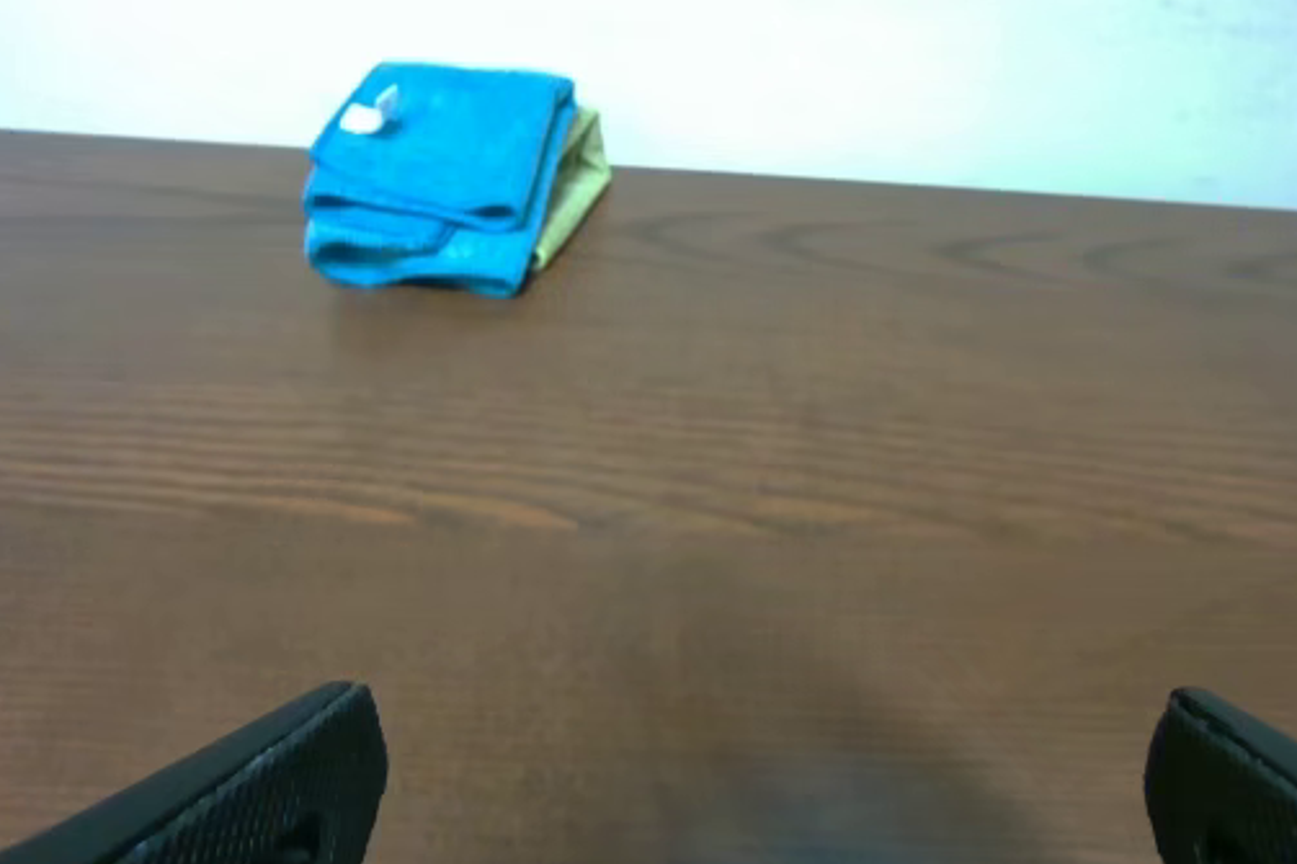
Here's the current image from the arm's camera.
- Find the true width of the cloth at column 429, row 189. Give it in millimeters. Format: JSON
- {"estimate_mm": 120}
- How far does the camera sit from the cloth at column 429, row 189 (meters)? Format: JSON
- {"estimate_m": 0.435}
